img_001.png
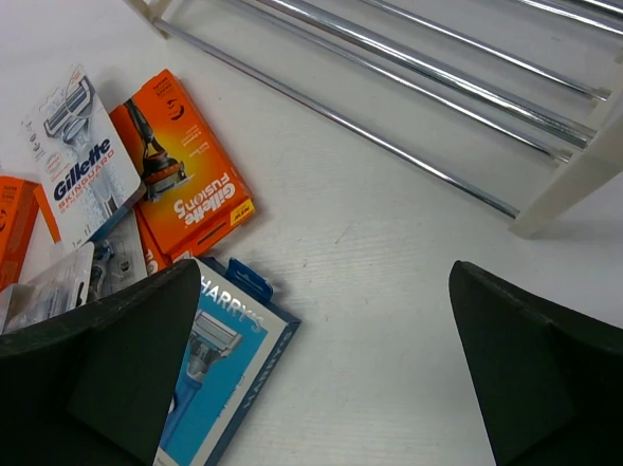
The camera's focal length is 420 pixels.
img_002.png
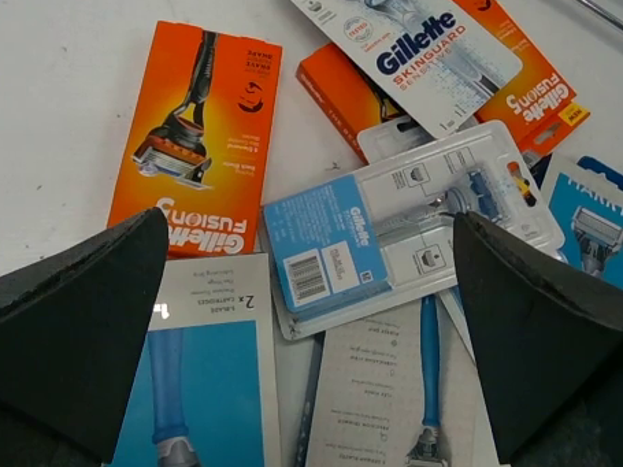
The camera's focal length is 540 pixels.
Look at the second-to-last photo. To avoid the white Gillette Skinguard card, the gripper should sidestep right.
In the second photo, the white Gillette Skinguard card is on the right.
